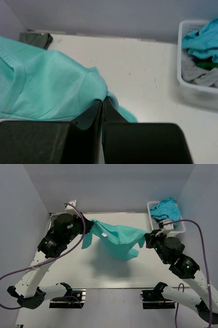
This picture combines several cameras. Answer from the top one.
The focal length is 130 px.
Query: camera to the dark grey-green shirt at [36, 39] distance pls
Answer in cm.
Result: 75.8 centimeters
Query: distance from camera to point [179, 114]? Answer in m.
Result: 0.481 meters
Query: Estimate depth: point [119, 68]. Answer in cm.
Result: 62.1 centimeters
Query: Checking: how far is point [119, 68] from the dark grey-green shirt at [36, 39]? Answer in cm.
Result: 52.2 centimeters
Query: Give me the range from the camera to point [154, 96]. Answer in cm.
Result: 52.9 centimeters
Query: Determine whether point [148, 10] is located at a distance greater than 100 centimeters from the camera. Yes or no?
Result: no
